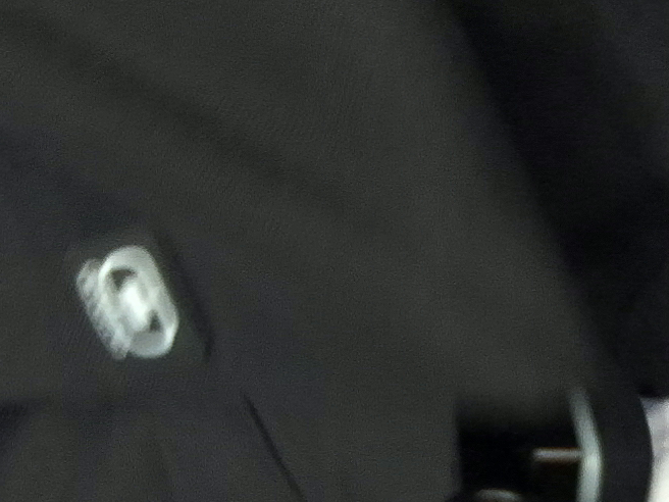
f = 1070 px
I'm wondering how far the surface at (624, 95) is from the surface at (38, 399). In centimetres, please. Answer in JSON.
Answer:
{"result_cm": 15.0}
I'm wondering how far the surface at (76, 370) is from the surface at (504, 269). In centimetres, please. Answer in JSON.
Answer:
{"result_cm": 10.1}
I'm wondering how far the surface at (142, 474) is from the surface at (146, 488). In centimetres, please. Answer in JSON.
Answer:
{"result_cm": 0.3}
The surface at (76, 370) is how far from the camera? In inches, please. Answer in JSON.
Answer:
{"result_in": 9.5}
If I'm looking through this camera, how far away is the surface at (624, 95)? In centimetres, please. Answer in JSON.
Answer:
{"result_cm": 24.6}
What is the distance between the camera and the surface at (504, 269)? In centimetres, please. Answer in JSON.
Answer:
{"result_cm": 19.8}
